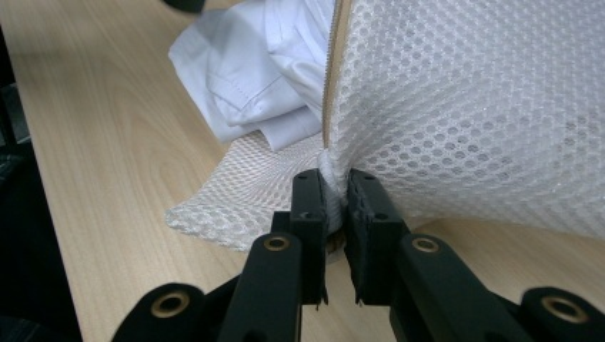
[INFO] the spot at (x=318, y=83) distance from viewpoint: 13.7 cm.
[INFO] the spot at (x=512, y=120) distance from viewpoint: 11.0 cm.
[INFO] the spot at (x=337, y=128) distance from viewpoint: 9.0 cm.
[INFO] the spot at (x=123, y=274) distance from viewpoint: 16.2 cm.
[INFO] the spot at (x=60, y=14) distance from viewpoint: 30.7 cm.
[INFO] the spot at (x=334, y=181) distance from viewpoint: 9.8 cm.
